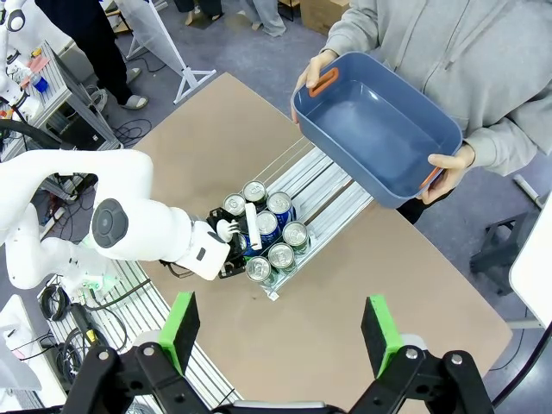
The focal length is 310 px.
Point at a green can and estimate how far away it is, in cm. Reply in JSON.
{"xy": [296, 233], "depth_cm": 62.6}
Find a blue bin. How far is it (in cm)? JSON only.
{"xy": [363, 116], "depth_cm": 62.5}
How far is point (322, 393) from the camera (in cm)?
64.1
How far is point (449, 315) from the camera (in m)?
0.65
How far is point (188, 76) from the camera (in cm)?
193.9
